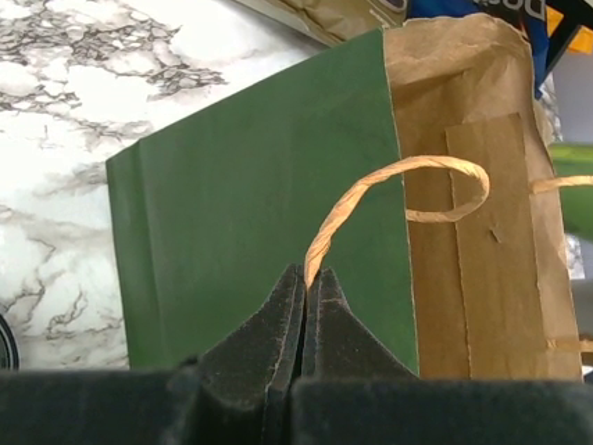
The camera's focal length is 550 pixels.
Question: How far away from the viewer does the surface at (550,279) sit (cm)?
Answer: roughly 24.5 cm

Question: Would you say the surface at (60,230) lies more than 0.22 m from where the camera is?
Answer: yes

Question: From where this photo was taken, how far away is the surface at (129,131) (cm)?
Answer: roughly 41.1 cm

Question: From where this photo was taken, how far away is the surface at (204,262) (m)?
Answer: roughly 0.290 m

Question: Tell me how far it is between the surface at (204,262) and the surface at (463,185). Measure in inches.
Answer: roughly 5.4 in

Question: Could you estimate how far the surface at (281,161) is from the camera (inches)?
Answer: roughly 9.3 in

